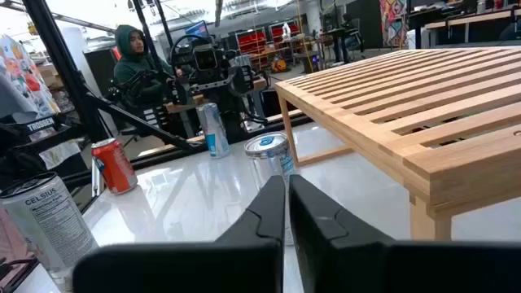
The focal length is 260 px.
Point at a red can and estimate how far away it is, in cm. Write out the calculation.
Location: (112, 163)
Endpoints: (102, 141), (125, 191)
Size in the image = √((125 − 102)² + (191 − 141)²) = 55 px
True size ≈ 12.4 cm
Depth = focal length × true size / size in the image = 260 × 12.4 / 55 = 58.6 cm
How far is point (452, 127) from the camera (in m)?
0.15
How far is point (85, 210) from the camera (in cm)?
55.8
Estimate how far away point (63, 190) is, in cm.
31.2
